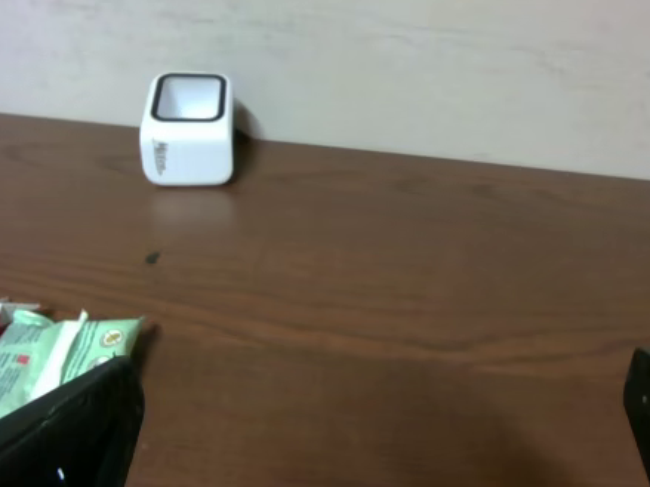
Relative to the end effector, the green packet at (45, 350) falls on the left.
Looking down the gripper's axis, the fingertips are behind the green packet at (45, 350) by 141mm.
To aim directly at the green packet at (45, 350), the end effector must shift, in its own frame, down.
